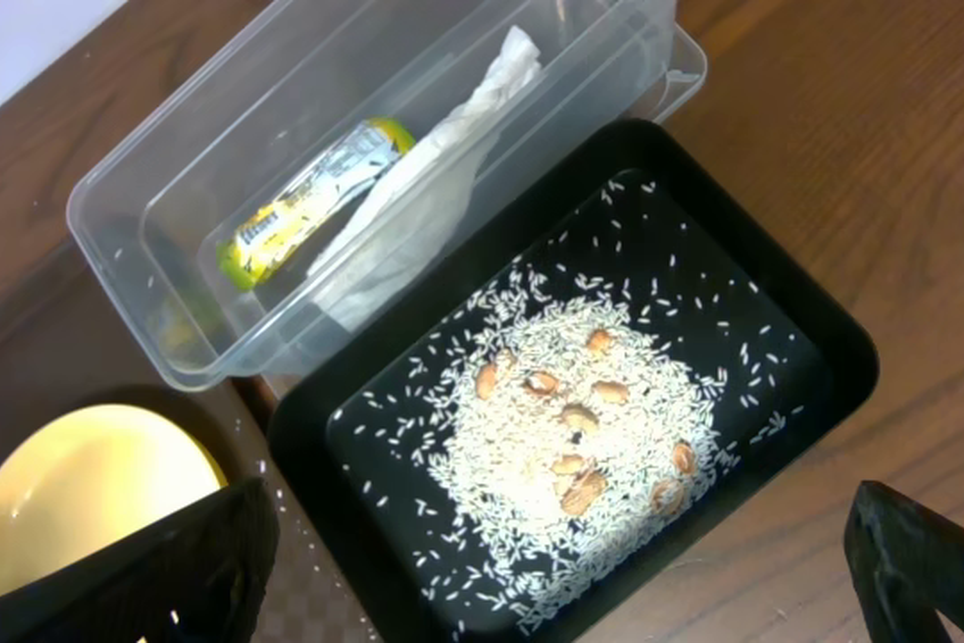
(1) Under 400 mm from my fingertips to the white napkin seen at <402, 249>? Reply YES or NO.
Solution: YES
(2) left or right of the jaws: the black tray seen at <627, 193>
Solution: For the black tray, it's right.
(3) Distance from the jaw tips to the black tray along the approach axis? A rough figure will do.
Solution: Approx. 265 mm.
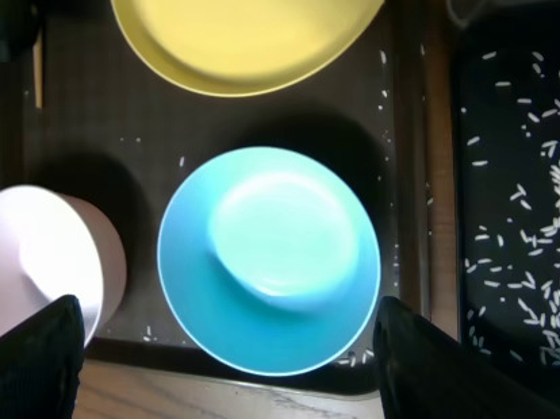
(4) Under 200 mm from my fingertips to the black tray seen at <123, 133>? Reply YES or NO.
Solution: NO
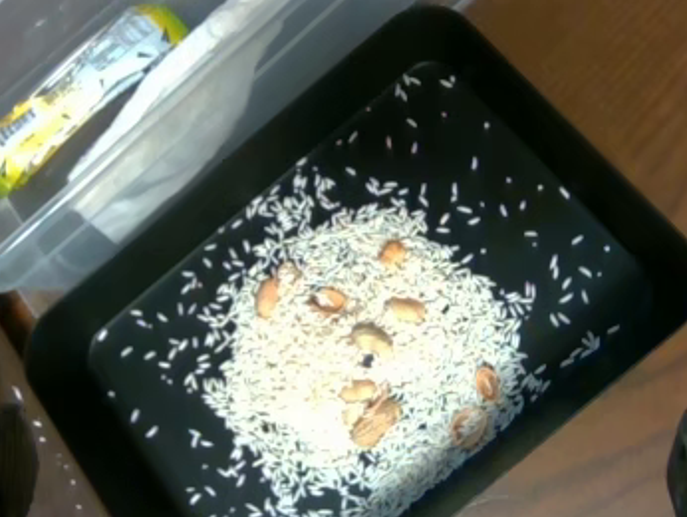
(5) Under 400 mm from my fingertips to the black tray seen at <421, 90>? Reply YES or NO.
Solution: YES
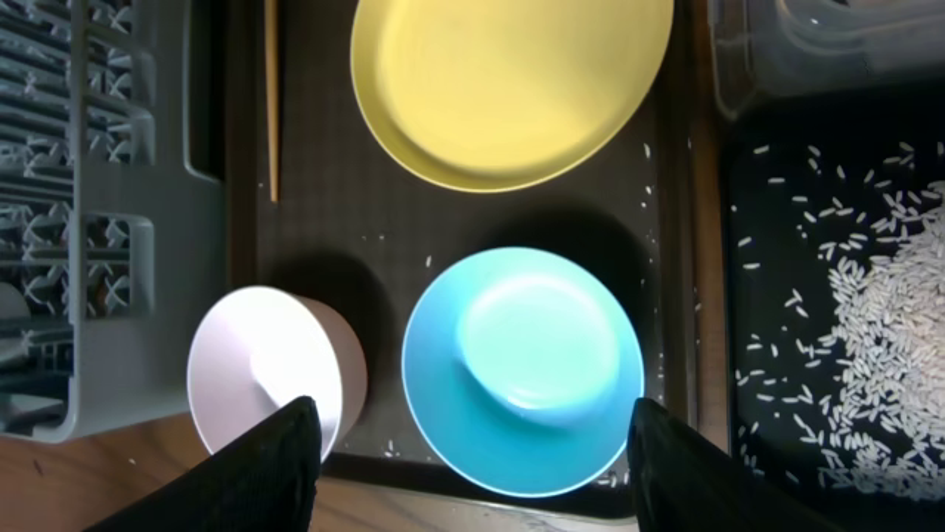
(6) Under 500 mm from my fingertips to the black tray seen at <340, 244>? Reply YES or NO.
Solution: YES
